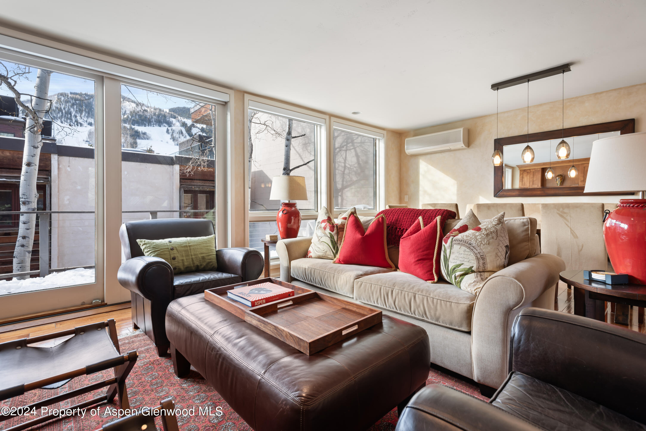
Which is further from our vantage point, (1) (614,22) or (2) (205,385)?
(1) (614,22)

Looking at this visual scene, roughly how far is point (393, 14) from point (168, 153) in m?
2.62

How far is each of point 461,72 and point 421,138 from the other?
216 centimetres

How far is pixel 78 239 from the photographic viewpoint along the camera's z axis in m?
2.91

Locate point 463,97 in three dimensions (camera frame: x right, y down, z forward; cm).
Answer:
(184, -154, 409)

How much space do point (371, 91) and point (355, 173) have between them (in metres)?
1.82

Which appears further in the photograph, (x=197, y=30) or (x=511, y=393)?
(x=197, y=30)

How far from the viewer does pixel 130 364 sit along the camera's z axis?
122cm

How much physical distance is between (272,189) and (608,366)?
3.10m

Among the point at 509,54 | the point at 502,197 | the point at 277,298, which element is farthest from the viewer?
the point at 502,197

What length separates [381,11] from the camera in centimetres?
231

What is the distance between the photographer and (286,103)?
14.1 ft

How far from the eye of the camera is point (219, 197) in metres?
3.79

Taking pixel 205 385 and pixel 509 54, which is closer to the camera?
pixel 205 385

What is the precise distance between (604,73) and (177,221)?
181 inches

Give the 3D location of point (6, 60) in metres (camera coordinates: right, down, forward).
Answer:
(-2.57, -1.26, 2.54)

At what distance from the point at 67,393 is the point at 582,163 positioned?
17.5 feet

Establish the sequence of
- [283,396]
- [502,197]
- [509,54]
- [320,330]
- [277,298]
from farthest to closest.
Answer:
1. [502,197]
2. [509,54]
3. [277,298]
4. [320,330]
5. [283,396]

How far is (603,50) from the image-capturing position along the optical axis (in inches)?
113

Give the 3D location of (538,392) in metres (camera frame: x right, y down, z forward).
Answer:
(0.66, 0.54, 0.96)

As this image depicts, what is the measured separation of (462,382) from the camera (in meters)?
1.68

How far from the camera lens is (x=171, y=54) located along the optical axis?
292cm

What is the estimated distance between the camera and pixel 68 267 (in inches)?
112
